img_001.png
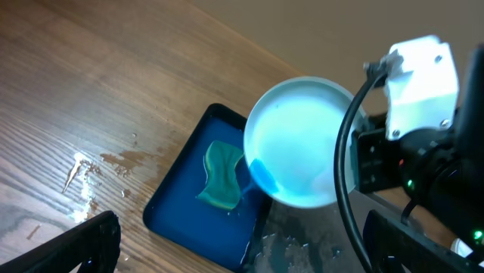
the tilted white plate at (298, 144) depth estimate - 33 cm
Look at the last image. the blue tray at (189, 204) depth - 42 cm
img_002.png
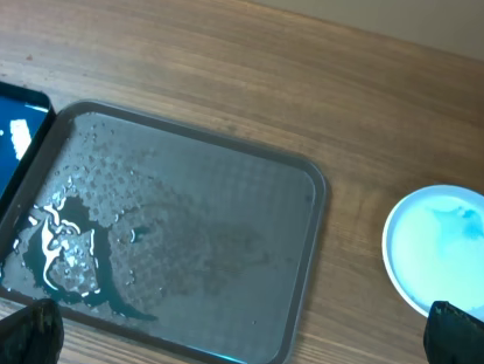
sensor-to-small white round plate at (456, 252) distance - 51 cm
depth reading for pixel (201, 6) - 66 cm
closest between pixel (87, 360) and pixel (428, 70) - Pixel (87, 360)
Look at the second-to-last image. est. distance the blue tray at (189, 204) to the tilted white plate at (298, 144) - 21 cm
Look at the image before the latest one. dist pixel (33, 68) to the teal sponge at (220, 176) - 38 cm
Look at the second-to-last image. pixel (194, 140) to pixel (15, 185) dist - 27 cm
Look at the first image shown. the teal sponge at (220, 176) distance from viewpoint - 43 cm
